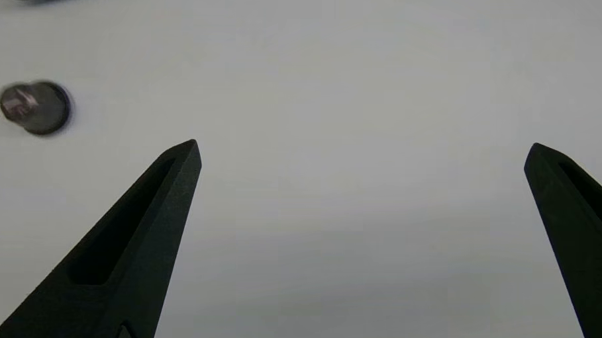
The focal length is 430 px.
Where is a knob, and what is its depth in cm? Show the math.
Position in the image: (34, 108)
Endpoints: (32, 82), (37, 135)
Apparent span = √((37 - 32)² + (135 - 82)²) = 53 px
Physical span ≈ 3.3 cm
Distance = focal length × physical span / apparent span = 430 × 3.3 / 53 = 26.8 cm
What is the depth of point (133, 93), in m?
0.278
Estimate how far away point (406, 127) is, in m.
0.286
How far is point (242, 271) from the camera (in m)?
0.274
